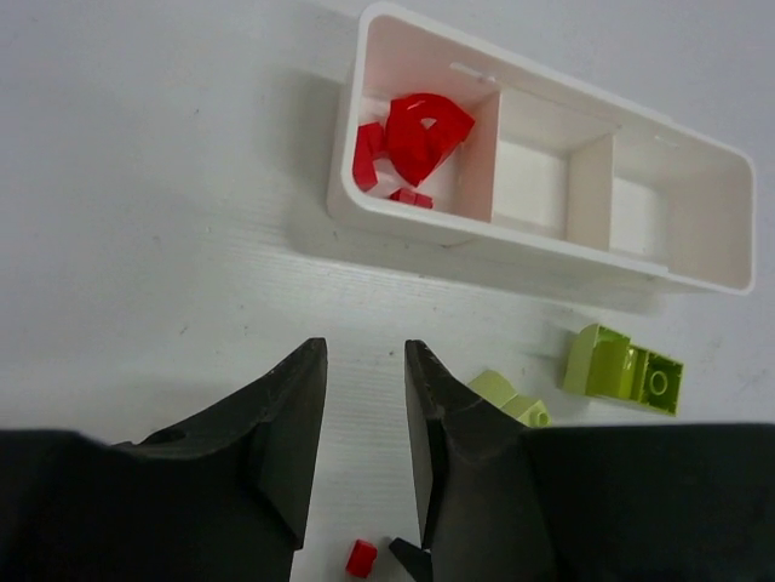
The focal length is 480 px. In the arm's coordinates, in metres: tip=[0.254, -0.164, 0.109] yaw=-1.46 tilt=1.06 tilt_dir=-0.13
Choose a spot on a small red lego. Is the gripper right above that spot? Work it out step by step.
Small red lego: at (365, 552)
Spot straight below the gripper: (299, 351)
Gap right in the picture ≈ 0.036 m
Gap up in the picture ≈ -0.106 m
Picture right, in the arm's axes = (cos(yaw), sin(yaw)) = (cos(-1.46), sin(-1.46)) = (0.111, -0.994)
Picture up, in the arm's axes = (-sin(yaw), cos(yaw)) = (0.994, 0.111)
Move = gap right × picture right + gap up × picture up = 0.036 × (0.111, -0.994) + (-0.106) × (0.994, 0.111) = (-0.101, -0.048) m
Goal = tip + move = (0.254, -0.164) + (-0.101, -0.048) = (0.153, -0.212) m
Length of the move = √((-0.101)² + (-0.048)²) = 0.112 m
Lined up (within 0.02 m)? 0.112 ≥ 0.02, so no
